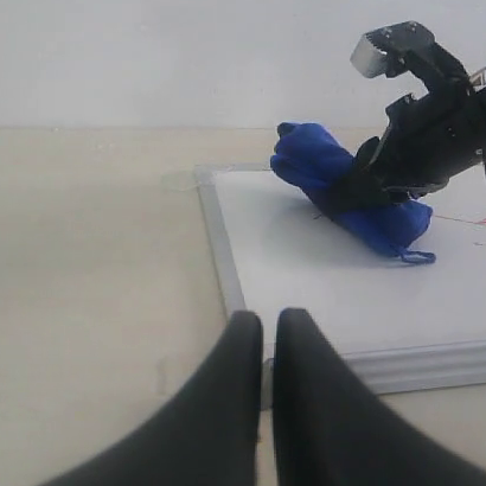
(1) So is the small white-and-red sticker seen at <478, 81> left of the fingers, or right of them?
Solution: Right
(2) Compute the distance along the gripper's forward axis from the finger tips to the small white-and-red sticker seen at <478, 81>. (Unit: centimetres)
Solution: 29.6 centimetres
